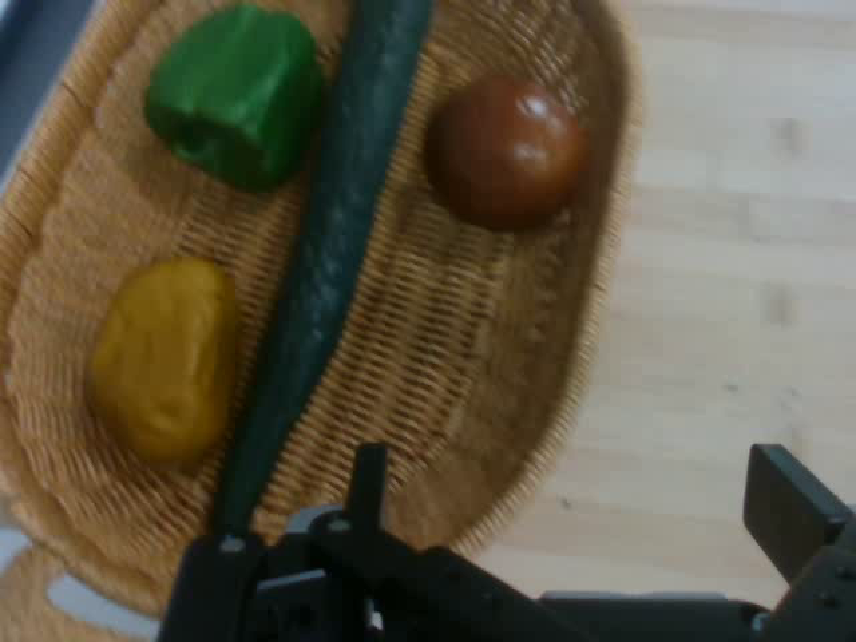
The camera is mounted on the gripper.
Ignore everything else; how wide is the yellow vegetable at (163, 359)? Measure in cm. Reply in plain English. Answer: The physical width of the yellow vegetable at (163, 359) comes out to 6.5 cm.
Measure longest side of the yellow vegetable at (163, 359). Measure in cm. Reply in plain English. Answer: The true length of the yellow vegetable at (163, 359), not its pixel size, is 9.5 cm.
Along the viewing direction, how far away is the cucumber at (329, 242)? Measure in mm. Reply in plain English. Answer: The camera is separated from the cucumber at (329, 242) by 377 mm.
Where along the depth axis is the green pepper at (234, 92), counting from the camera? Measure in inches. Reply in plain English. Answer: The distance between the lens and the green pepper at (234, 92) is 15.3 in.
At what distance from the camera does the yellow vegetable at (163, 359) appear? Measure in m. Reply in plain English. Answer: The camera is separated from the yellow vegetable at (163, 359) by 0.360 m.
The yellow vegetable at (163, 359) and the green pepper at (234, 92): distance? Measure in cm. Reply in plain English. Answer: The Euclidean distance from the yellow vegetable at (163, 359) to the green pepper at (234, 92) measures 13.2 cm.
